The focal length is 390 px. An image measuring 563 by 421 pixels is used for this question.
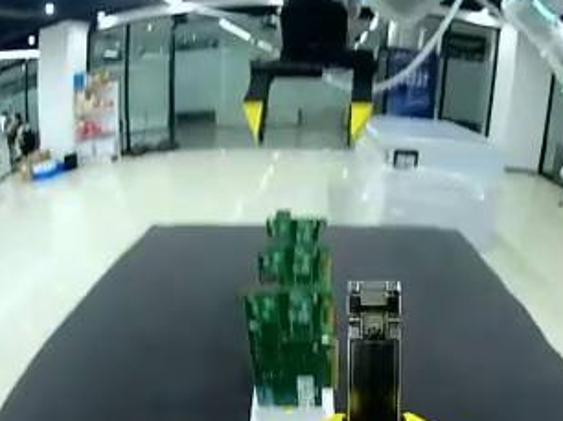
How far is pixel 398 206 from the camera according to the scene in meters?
2.48

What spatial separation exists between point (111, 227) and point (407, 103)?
4014mm

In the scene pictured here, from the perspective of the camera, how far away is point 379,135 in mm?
2529

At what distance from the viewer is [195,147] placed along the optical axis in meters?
5.96

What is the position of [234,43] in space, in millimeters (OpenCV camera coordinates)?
(-842, -2567, 5587)

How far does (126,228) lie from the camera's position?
126.20 inches

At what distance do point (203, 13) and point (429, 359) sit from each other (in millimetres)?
6275

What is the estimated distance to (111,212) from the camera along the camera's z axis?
3655 mm

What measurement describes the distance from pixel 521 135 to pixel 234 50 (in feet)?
14.52

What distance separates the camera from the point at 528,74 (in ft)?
14.60

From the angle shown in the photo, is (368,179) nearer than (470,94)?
Yes

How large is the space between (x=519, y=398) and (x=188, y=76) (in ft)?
20.33

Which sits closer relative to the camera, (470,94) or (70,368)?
(70,368)

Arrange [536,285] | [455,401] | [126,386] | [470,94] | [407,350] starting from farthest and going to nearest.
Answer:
1. [470,94]
2. [536,285]
3. [407,350]
4. [126,386]
5. [455,401]

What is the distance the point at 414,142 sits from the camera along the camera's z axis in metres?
2.38

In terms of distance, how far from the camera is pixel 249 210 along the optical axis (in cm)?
348.5

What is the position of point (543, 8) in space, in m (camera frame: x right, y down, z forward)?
(0.415, -0.382, 0.497)

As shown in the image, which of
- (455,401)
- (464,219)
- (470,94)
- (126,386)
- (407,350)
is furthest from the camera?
(470,94)

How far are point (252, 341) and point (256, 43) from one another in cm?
587.8

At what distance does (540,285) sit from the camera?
213.3cm

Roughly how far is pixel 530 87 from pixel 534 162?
3.800 ft

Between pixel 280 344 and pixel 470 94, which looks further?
pixel 470 94

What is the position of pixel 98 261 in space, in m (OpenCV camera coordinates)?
(-1.363, 0.311, 2.608)
